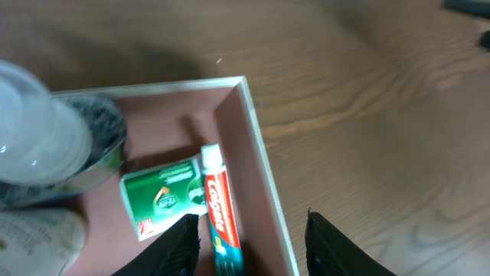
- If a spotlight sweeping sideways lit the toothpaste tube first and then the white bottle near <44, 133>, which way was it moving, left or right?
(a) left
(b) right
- a
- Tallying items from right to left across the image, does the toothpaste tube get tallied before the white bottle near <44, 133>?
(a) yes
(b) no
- a
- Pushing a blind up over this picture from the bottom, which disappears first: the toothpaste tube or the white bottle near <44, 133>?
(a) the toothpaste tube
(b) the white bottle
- a
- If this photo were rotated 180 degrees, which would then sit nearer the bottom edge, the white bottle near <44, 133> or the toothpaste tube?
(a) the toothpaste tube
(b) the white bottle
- b
